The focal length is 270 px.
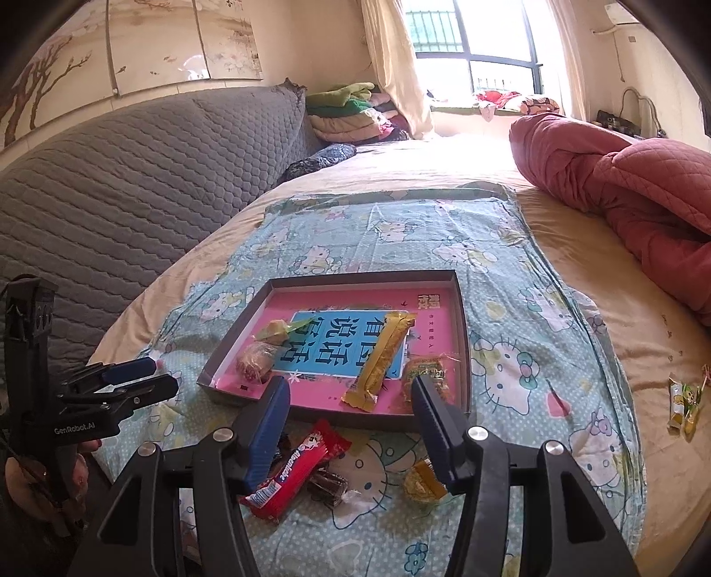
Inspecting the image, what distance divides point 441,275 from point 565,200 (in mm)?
532

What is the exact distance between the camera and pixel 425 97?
1.830 meters

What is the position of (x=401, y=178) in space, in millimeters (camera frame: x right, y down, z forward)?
(168, -449, 838)

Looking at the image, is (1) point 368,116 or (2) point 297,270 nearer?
(2) point 297,270

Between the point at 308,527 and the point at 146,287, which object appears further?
the point at 146,287

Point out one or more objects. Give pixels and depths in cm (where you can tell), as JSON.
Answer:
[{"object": "dark brown sweet", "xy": [329, 486], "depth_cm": 19.0}, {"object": "rolled pink quilt", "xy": [622, 173]}, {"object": "red packet", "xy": [298, 473], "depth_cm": 19.8}, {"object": "long yellow bar", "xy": [385, 357], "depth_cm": 26.9}, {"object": "small green-brown packet", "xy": [427, 375]}, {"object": "yellow sweet", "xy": [422, 482], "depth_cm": 17.6}]

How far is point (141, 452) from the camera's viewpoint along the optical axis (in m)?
0.058

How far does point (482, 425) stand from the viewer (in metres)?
0.216

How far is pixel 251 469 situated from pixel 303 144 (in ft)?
5.712

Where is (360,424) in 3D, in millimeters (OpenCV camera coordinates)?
(7, 107, 241)

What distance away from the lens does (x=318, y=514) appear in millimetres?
185

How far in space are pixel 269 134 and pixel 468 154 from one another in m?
0.972

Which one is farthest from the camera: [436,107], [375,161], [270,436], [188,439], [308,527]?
[436,107]

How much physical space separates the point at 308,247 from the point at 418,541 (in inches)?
21.38

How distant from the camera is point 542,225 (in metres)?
0.472

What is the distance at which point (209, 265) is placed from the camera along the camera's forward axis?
602 mm

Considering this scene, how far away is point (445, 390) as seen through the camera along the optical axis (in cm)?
22.7

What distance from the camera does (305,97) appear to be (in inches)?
57.90
